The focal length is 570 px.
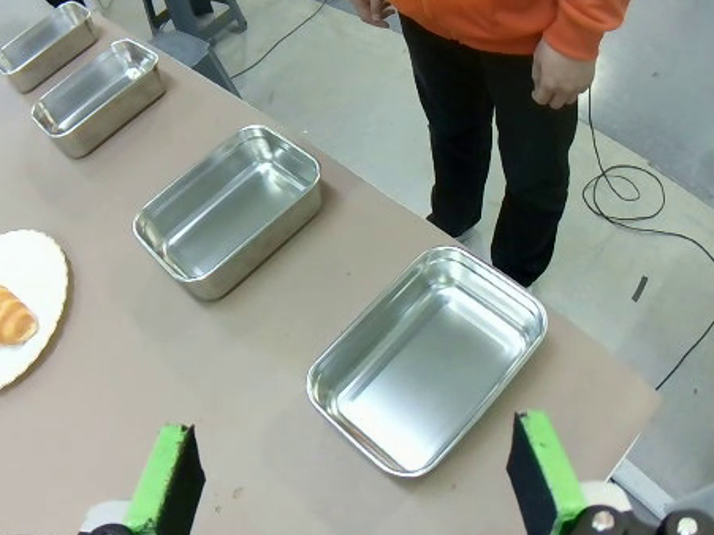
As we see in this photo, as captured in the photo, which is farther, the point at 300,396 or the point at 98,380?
the point at 98,380

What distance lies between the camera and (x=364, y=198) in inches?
23.69

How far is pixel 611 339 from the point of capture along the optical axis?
1.38 metres

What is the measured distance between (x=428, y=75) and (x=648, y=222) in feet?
2.94

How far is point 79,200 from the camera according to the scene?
66.8 cm

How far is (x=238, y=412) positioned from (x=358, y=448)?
0.12m

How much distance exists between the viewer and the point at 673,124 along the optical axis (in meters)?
1.72

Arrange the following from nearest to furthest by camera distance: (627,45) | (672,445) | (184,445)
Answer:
(184,445), (672,445), (627,45)

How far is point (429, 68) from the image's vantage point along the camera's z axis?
104.1 centimetres

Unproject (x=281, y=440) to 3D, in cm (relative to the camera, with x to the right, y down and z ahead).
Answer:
(-6.5, 15.0, 47.7)

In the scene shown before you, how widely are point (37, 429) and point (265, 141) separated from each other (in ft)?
1.29

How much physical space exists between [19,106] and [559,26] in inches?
33.18

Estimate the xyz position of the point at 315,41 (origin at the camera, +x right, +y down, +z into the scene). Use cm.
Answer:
(-15.9, -91.3, 218.6)

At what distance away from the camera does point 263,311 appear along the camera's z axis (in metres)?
0.55

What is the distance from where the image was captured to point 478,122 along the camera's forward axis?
1.19 metres

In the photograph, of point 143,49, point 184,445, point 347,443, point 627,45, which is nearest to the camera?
point 184,445

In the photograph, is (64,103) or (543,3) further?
(64,103)

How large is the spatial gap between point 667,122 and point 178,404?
1.85 metres

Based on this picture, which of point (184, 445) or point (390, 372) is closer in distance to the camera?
point (184, 445)

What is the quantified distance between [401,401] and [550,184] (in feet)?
2.54

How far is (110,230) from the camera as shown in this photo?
2.075ft

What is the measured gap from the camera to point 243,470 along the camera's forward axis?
18.37 inches

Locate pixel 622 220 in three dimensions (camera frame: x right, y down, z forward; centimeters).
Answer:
(78.4, -13.9, 155.7)
